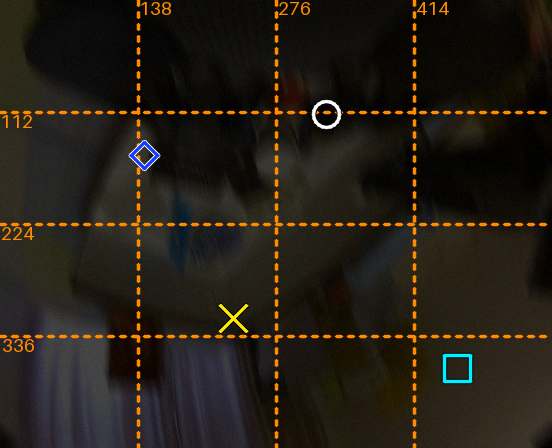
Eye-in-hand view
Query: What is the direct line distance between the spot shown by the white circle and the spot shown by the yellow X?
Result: 12.6in
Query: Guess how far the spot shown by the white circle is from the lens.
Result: 3.6in
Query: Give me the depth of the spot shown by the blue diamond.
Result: 10.0in
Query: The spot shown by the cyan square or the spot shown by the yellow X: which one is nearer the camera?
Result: The spot shown by the yellow X
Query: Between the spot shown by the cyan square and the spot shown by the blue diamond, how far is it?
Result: 62.9in
